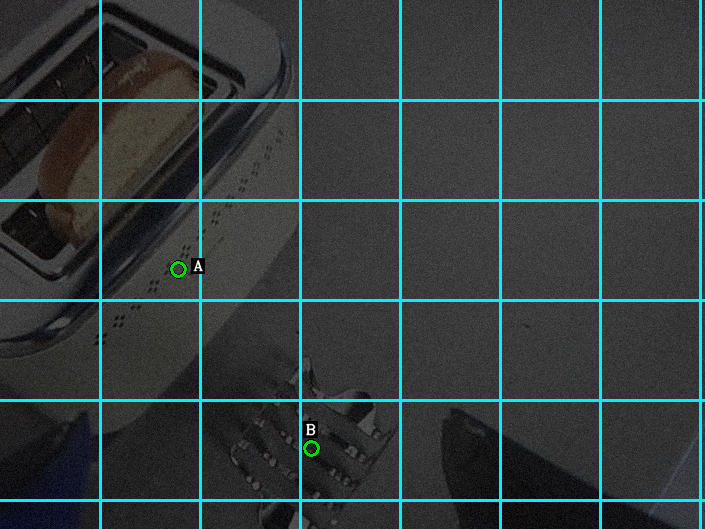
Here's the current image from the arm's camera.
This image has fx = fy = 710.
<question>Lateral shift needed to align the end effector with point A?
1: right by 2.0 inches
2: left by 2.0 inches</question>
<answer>2</answer>
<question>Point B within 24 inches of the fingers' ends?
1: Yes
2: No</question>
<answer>1</answer>
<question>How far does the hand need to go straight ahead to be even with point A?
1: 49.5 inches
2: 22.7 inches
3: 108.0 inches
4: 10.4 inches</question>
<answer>4</answer>
